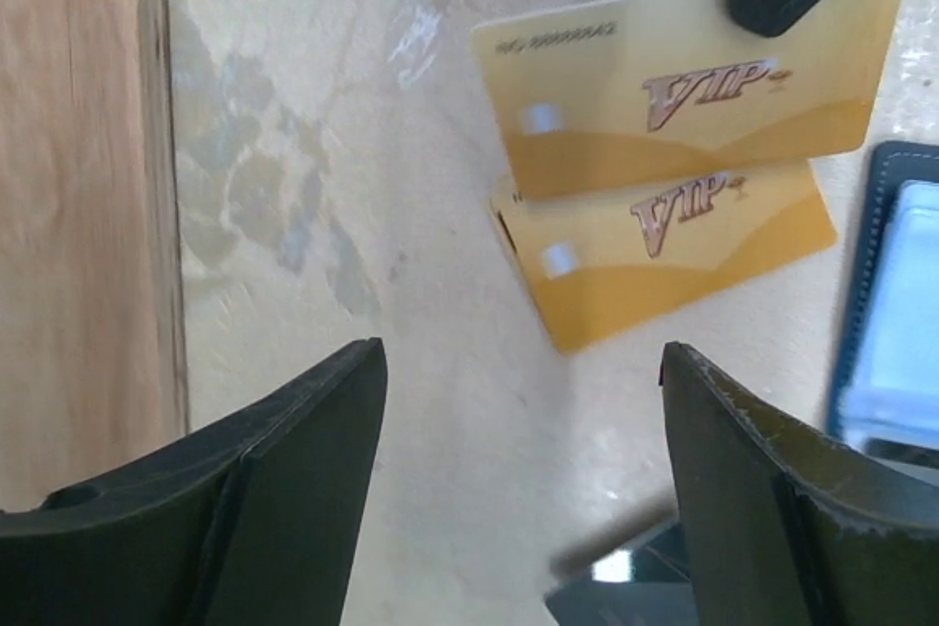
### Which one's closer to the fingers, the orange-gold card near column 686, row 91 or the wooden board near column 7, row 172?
The orange-gold card.

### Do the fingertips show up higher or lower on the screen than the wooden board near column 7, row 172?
Lower.

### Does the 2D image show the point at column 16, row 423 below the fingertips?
Yes.

